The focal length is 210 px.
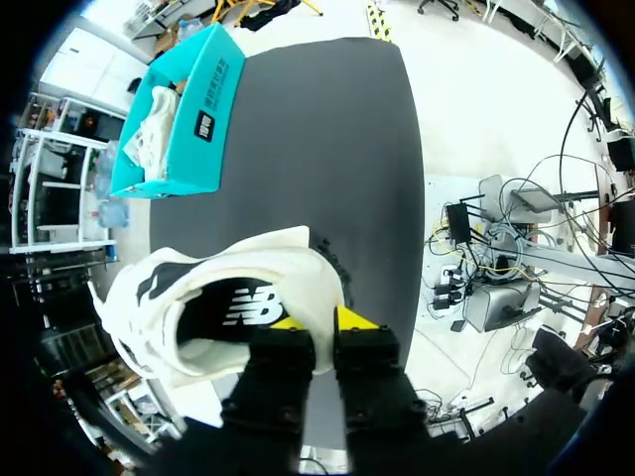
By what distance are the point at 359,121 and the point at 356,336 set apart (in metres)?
0.385

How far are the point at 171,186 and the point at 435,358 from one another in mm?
1572

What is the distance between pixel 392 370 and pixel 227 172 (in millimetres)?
455

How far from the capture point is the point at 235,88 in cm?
39.6

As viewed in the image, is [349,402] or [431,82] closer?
[349,402]

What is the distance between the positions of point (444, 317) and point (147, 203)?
141.2cm

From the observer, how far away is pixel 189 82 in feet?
0.822

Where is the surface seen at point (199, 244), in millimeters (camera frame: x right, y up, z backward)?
(-285, -25, -430)

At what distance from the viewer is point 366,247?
14.37 inches

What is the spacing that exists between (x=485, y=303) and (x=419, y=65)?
156.0 cm

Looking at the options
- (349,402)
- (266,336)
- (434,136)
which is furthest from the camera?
(434,136)

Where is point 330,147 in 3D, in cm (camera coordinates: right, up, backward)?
(1.7, 16.2, -36.8)

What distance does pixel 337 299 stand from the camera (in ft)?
0.377

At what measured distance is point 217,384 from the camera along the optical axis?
1.139 ft

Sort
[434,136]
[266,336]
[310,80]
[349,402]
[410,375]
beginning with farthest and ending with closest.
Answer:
1. [410,375]
2. [434,136]
3. [310,80]
4. [266,336]
5. [349,402]

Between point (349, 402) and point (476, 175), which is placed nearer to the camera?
point (349, 402)

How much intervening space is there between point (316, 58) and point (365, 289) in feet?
1.718

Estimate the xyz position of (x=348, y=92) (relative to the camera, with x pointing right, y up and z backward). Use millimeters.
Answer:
(55, 289, -356)

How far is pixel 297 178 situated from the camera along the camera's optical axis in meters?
0.381

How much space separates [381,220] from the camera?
0.359 m

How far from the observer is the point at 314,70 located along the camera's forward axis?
36.6cm

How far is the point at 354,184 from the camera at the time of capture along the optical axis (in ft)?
1.194
